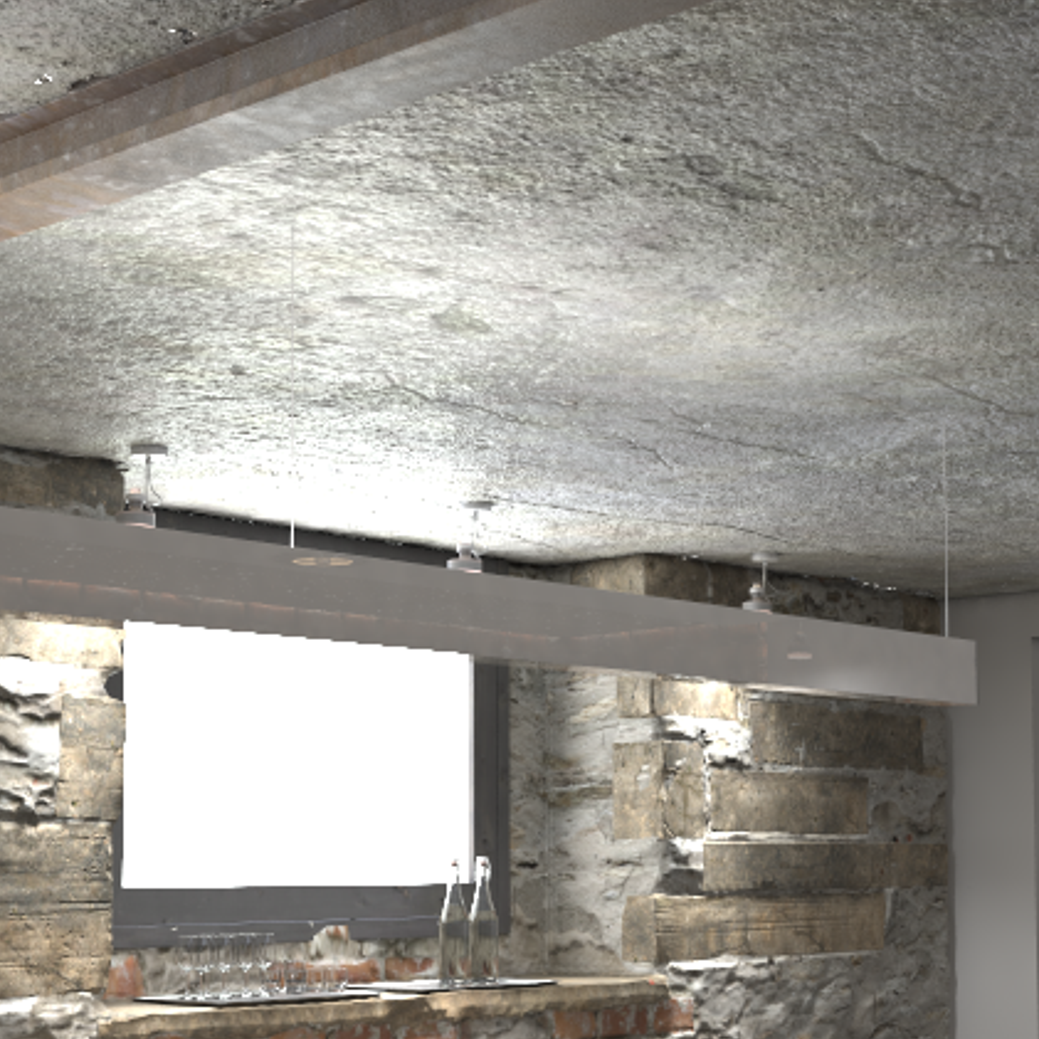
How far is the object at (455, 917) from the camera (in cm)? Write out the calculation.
Edge pixels: (454, 862), (451, 986)
Real size ≈ 28.7 cm
Size in the image = √((454 − 451)² + (986 − 862)²) = 124 px
Focal length ≈ 2190 px
Distance from the camera = focal length × real size / size in the image = 2190 × 28.7 / 124 = 506.9 cm
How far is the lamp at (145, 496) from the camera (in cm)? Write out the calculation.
Edge pixels: (149, 441), (136, 525)
Real size ≈ 16.2 cm
Size in the image = √((149 − 136)² + (525 − 441)²) = 85 px
Distance from the camera = focal length × real size / size in the image = 2190 × 16.2 / 85 = 417.4 cm
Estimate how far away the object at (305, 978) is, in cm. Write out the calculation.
Edge pixels: (261, 981), (346, 974)
Real size ≈ 18.7 cm
Size in the image = √((346 − 261)² + (981 − 974)²) = 85 px
Distance from the camera = focal length × real size / size in the image = 2190 × 18.7 / 85 = 481.8 cm
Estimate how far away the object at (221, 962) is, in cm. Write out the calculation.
Edge pixels: (178, 967), (275, 967)
Real size ≈ 20.4 cm
Size in the image = 275 − 178 = 97 px
Distance from the camera = focal length × real size / size in the image = 2190 × 20.4 / 97 = 460.6 cm
